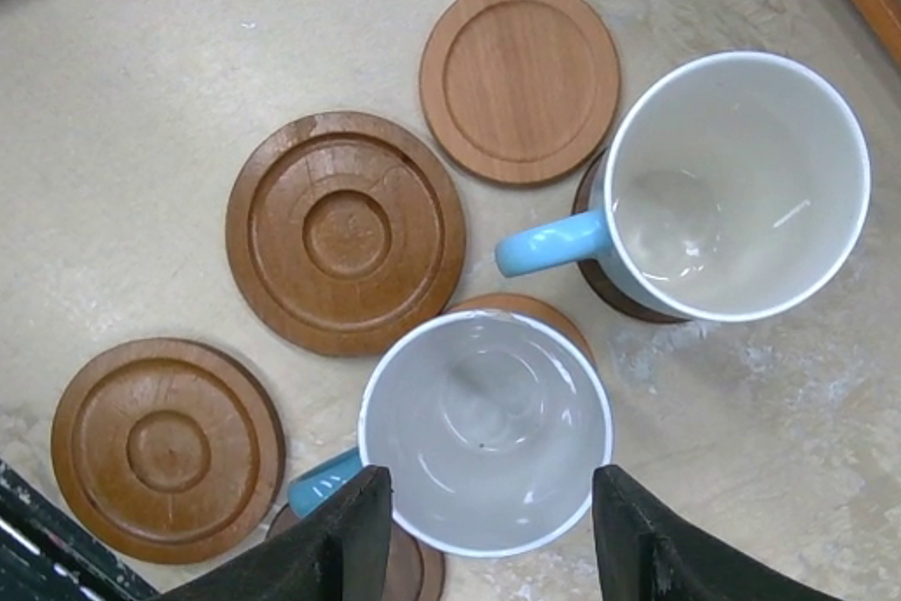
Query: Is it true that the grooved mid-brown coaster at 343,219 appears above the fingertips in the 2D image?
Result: Yes
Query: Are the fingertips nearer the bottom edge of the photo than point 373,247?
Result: Yes
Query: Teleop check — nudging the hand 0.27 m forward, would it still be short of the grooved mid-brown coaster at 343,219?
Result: No
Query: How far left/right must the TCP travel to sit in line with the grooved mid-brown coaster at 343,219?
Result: Left 0.069 m
